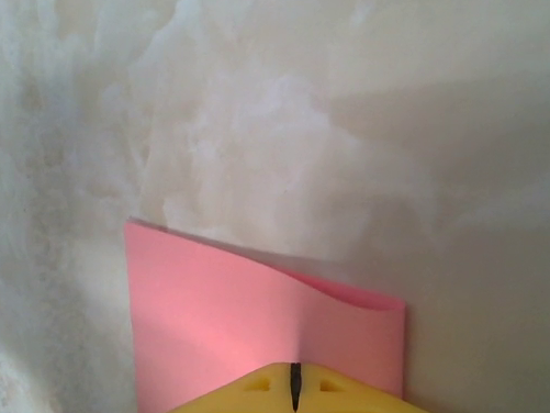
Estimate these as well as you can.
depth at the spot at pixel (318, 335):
9.0 centimeters
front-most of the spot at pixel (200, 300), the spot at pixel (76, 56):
the spot at pixel (200, 300)
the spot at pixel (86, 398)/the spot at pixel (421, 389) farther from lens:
the spot at pixel (86, 398)
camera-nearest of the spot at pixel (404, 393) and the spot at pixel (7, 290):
the spot at pixel (404, 393)
